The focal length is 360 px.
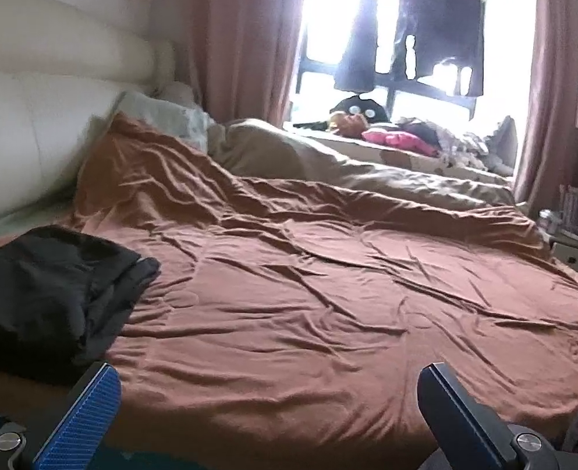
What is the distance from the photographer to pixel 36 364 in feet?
0.917

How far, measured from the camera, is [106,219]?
2.567ft

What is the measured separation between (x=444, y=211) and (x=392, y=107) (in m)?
1.431

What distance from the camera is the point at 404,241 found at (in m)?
1.022

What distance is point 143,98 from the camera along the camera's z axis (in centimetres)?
127.1

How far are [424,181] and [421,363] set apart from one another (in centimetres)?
116.4

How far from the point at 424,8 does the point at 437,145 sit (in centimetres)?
101.9

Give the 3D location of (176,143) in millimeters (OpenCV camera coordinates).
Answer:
(-363, -304, 1110)

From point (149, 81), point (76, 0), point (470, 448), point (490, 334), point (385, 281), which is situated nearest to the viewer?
point (470, 448)

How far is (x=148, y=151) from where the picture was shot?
1.012 meters

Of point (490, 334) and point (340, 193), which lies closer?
point (490, 334)

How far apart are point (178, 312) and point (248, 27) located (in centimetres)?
171.9

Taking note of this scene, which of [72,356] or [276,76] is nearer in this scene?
[72,356]

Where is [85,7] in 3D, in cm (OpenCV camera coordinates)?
(-75.8, -90.1, 101.4)

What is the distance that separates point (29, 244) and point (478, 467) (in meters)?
0.644

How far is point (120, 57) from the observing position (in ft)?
4.106

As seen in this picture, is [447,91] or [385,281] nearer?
[385,281]

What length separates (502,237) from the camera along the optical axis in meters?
1.138

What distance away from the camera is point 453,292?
2.351 ft

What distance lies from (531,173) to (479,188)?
2.496 feet

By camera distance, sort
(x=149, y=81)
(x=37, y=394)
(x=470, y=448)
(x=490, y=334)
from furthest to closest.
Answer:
(x=149, y=81), (x=490, y=334), (x=37, y=394), (x=470, y=448)

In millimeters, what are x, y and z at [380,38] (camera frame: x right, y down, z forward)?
(653, -1367, 2166)

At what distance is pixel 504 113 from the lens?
7.239 ft
